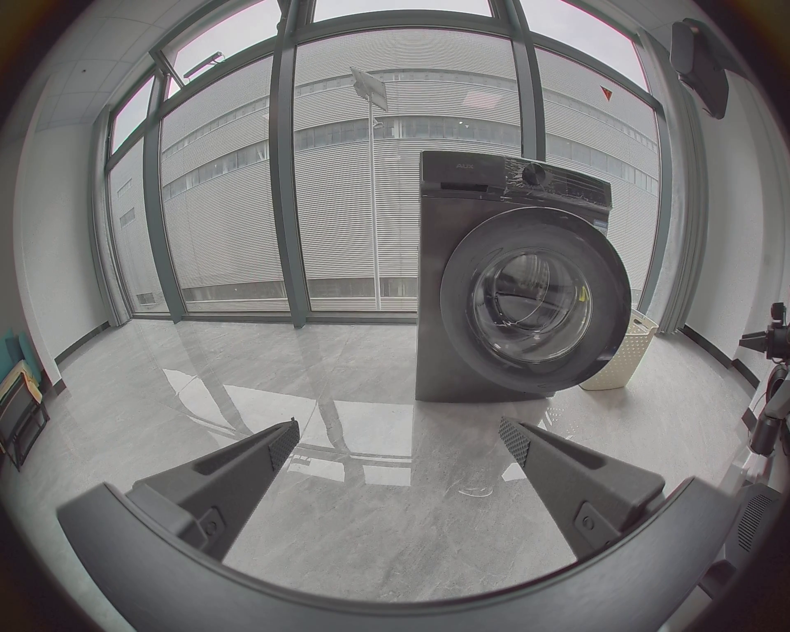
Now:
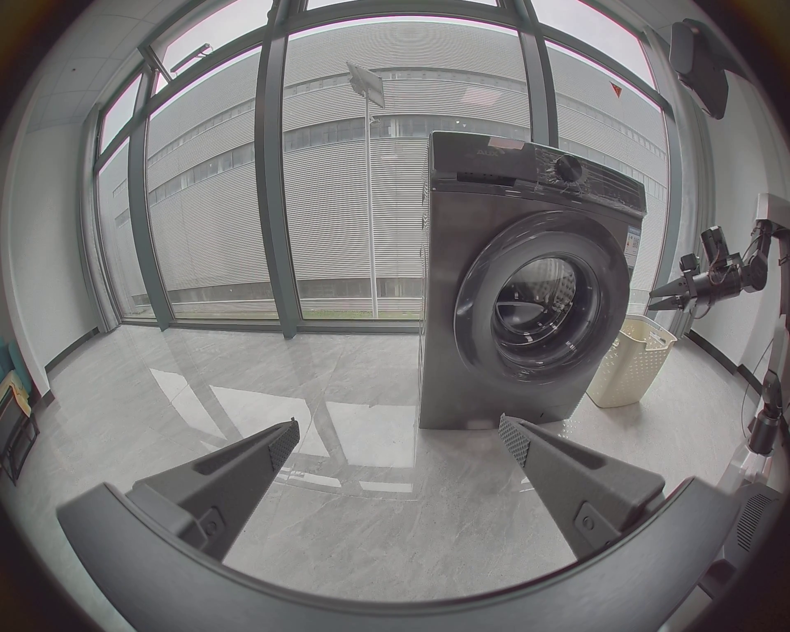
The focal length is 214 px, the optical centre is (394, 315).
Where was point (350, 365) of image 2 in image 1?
[355, 350]
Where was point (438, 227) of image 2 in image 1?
[428, 225]
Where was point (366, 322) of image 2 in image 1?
[369, 313]
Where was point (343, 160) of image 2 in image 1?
[349, 165]
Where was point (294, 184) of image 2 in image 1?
[302, 184]
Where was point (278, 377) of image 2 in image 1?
[290, 360]
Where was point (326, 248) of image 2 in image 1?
[333, 245]
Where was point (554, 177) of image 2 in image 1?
[521, 183]
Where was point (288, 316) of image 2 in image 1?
[298, 307]
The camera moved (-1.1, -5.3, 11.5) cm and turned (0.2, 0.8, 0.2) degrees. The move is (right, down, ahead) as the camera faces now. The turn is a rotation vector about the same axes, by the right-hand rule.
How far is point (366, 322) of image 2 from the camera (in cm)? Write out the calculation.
Same point in image 1: (369, 313)
Lens distortion: small
With the camera's turn undone = (369, 313) rotated by (-0.2, -0.8, -0.2) degrees = (366, 314)
Disparity in y = 314 - 322 = -8 px, too small to triangulate
Estimated depth ≈ 134.6 cm
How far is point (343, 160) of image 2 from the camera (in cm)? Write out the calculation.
Same point in image 1: (349, 165)
Lens distortion: too large to triangulate
Estimated depth ≈ 96.7 cm
